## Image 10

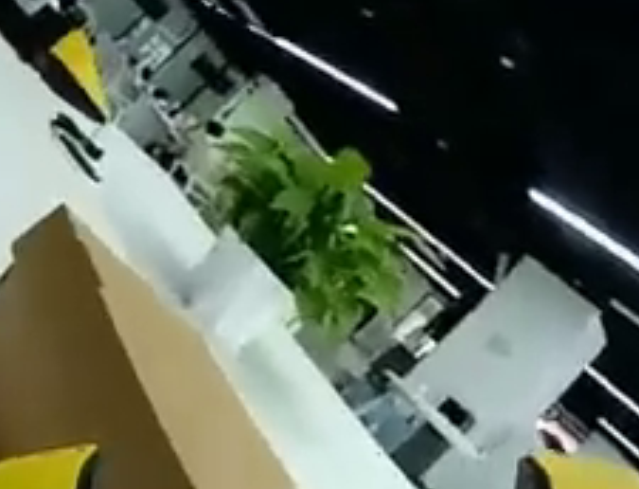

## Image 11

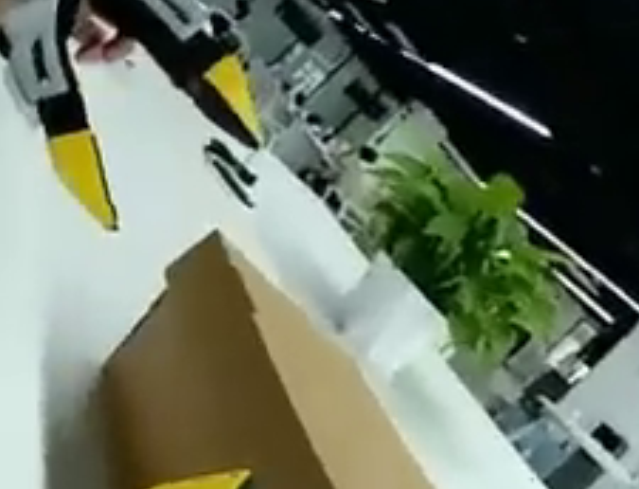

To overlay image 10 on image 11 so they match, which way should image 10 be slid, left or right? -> right
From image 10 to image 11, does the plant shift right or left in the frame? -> right
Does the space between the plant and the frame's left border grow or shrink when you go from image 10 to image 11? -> grow
